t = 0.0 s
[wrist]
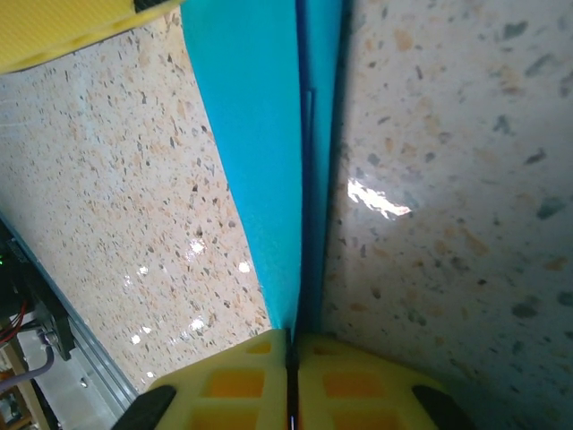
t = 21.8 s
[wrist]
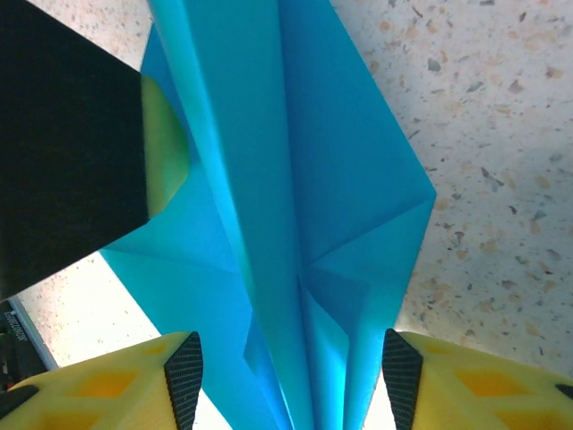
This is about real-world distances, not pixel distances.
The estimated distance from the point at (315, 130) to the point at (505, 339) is 3 inches.
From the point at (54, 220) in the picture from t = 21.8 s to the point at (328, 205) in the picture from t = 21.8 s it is 3 inches.
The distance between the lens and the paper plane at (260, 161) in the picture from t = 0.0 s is 3 inches.
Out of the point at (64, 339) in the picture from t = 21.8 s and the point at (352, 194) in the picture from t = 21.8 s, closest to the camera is the point at (352, 194) in the picture from t = 21.8 s.
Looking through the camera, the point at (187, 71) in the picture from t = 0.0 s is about 3 inches away.
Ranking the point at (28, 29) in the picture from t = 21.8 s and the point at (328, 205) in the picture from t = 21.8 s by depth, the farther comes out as the point at (328, 205) in the picture from t = 21.8 s.
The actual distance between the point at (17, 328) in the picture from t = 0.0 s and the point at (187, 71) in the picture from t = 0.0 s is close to 14 inches.
